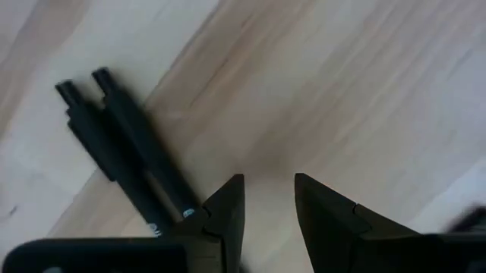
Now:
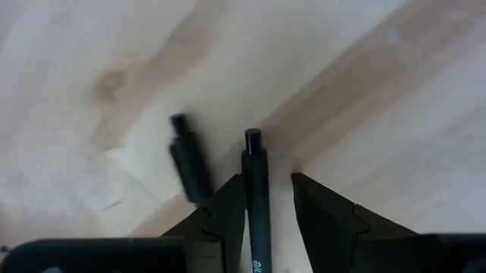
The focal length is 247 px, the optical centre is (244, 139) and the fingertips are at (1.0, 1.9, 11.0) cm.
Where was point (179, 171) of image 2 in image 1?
[87, 148]
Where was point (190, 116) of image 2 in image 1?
[83, 83]
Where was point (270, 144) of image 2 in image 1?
[163, 105]
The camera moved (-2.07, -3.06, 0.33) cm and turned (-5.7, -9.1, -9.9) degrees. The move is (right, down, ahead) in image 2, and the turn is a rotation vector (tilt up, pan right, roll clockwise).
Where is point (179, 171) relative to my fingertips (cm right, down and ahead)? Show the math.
In image 1: (87, 148)
Lens distortion: small
Without the rotation = (87, 148) rotated by (5.7, 9.1, 9.9) degrees = (139, 102)
Parallax in y = 102 - 171 = -69 px
Pixels from centre = 102 - 139 = -37 px
Depth = (focal length * move down - pixels from centre * move ahead) / parallax = (247 * (-3.06) - (-37) * 0.33) / (-69) = (-755.82 - (-12.21)) / (-69) = -743.61 / (-69) = 10.8 cm
Right of the camera = (x - centre x) * depth / focal length = (179 - 244) * 10.8 / 247 = -2.8 cm
Down from the camera = (y - centre y) * depth / focal length = (171 - 139) * 10.8 / 247 = 1.4 cm
Offset = (right, down, depth) - fingertips = (-2.8, 1.4, 10.8) - (1.0, 1.9, 11.0) = (-3.8, -0.5, -0.2) cm
Between the fingers? maybe
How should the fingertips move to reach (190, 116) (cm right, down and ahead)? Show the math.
In image 1: (83, 83)
Lens distortion: small
Without the rotation = (83, 83) rotated by (5.7, 9.1, 9.9) degrees = (143, 40)
Parallax in y = 40 - 116 = -76 px
Pixels from centre = 40 - 139 = -99 px
Depth = (focal length * move down - pixels from centre * move ahead) / parallax = (247 * (-3.06) - (-99) * 0.33) / (-76) = (-755.82 - (-32.67)) / (-76) = -723.15 / (-76) = 9.5 cm
Right of the camera = (x - centre x) * depth / focal length = (190 - 244) * 9.5 / 247 = -2.1 cm
Down from the camera = (y - centre y) * depth / focal length = (116 - 139) * 9.5 / 247 = -0.9 cm
Offset = (right, down, depth) - fingertips = (-2.1, -0.9, 9.5) - (1.0, 1.9, 11.0) = (-3.1, -2.8, -1.5) cm
Between the fingers? no
